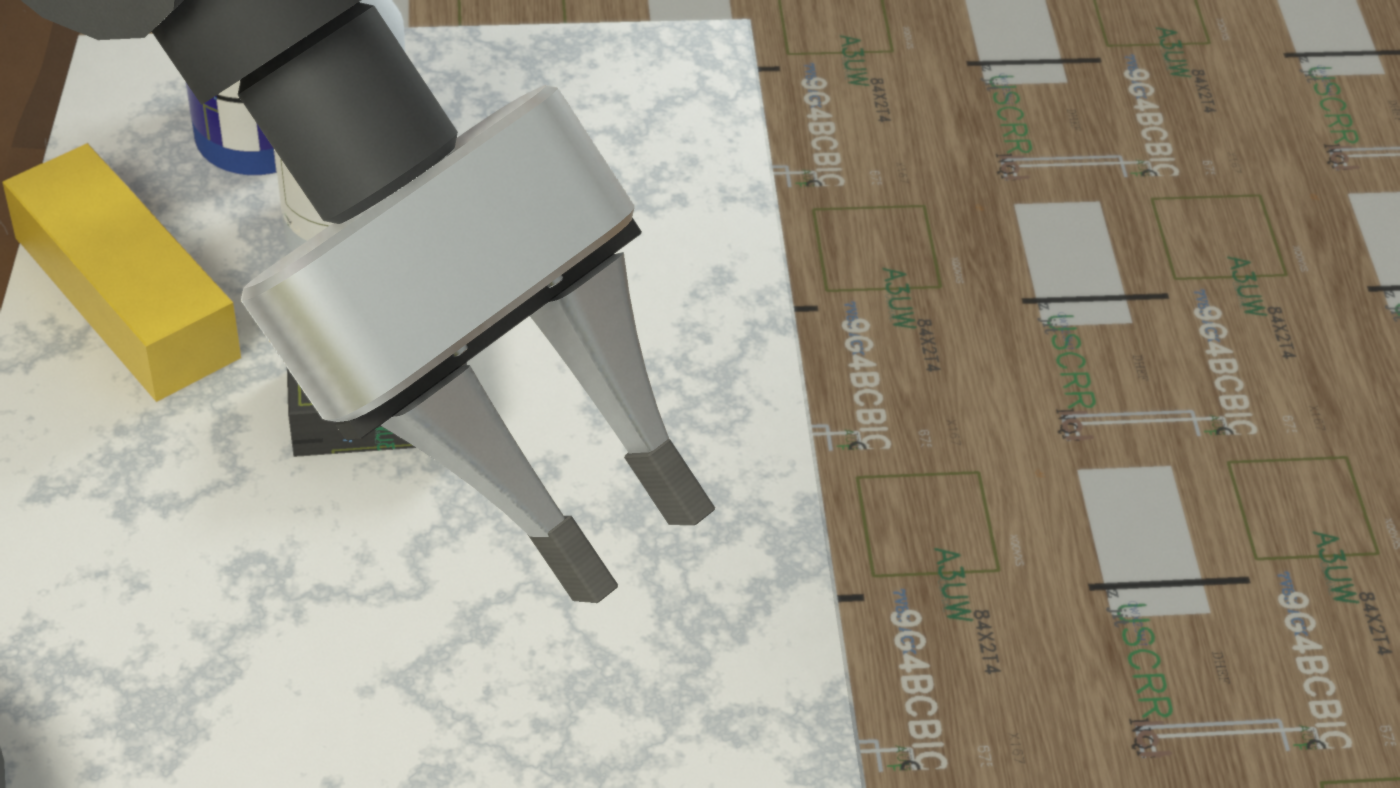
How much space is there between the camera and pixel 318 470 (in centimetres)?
99.8

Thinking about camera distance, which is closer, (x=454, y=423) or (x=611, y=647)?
(x=454, y=423)

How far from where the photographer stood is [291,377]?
3.258 ft

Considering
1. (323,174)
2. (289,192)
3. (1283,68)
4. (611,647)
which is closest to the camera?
(323,174)

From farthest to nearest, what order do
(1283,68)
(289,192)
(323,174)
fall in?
(1283,68), (289,192), (323,174)

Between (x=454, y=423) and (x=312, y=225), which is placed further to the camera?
(x=312, y=225)

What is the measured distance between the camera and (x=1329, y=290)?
2.172 m

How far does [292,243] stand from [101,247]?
0.085m

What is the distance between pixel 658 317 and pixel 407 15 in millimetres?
1365

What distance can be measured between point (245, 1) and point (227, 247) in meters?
0.442

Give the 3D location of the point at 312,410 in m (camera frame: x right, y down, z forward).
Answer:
(-0.153, 0.007, 0.982)

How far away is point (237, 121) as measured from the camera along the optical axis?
1.082m

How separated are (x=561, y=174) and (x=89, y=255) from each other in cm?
39.9

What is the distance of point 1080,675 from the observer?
1.894m

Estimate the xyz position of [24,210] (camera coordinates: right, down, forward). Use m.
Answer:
(-0.282, -0.077, 1.041)

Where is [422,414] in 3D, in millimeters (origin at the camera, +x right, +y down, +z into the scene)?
(-75, 6, 670)

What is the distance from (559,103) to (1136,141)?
1.665 m

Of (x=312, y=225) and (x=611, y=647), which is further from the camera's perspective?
(x=312, y=225)

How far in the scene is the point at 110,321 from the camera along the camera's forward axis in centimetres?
101.5

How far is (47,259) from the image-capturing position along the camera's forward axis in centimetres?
104.8

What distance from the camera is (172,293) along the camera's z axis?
100.9 cm

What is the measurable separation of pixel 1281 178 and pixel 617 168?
1279mm

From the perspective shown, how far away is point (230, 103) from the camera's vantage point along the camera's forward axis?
1074 millimetres
